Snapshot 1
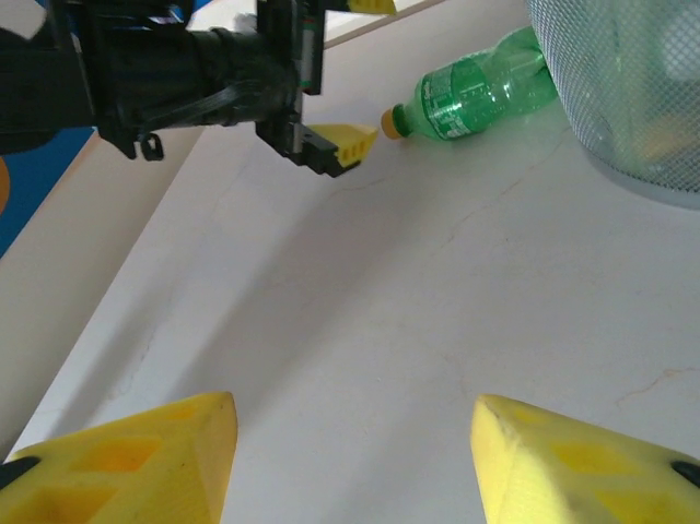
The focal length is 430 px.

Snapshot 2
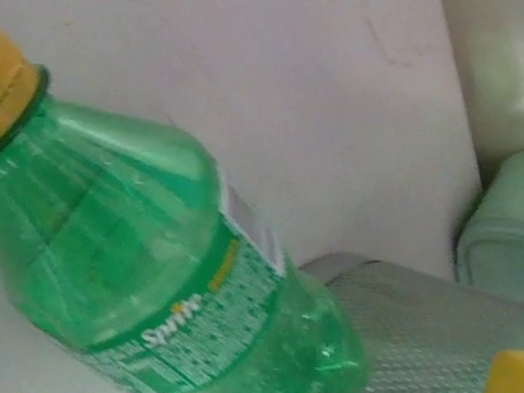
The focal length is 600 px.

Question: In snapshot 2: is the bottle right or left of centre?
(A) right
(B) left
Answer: B

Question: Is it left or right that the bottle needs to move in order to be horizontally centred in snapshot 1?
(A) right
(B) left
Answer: B

